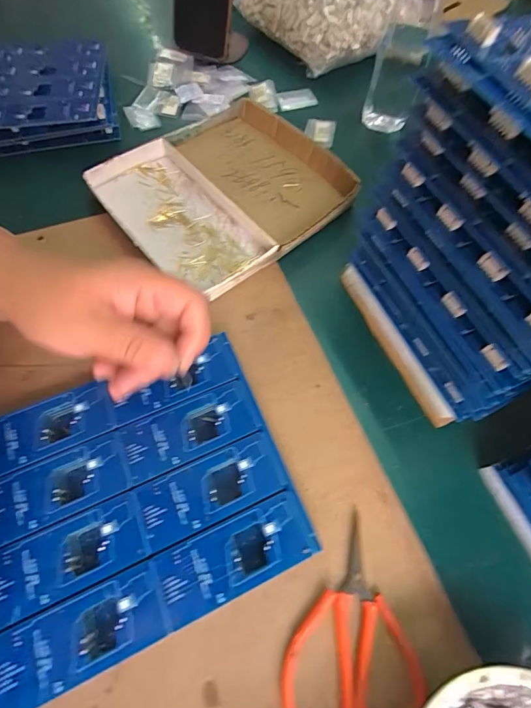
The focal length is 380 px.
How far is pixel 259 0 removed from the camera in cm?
49.6

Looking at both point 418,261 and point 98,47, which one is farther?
point 98,47

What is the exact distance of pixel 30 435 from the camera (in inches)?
10.49

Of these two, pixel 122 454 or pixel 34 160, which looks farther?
pixel 34 160

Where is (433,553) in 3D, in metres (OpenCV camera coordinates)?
(0.113, 0.132, 0.269)

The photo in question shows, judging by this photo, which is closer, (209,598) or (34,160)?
(209,598)

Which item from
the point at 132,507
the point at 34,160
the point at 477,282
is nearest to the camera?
the point at 477,282

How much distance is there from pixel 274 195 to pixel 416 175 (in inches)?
6.79

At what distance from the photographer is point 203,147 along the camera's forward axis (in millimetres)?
414

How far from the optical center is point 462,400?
284 millimetres

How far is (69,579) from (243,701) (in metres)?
0.120

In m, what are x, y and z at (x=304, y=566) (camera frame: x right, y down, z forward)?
(0.026, 0.134, 0.257)

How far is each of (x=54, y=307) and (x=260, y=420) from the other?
0.150 metres

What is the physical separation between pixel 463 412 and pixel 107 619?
26.8 cm

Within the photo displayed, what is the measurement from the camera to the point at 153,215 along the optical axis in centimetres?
36.8

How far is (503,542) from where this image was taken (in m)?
0.262

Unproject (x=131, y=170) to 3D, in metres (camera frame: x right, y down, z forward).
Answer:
(-0.141, -0.195, 0.387)

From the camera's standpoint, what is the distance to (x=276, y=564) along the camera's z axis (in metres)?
0.241

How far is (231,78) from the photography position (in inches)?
18.20

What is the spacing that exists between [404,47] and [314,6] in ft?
0.551

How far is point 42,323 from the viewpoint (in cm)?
20.0

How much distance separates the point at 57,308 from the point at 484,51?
0.251 meters

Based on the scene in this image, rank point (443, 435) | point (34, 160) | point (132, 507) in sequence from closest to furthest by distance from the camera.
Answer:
point (132, 507)
point (443, 435)
point (34, 160)
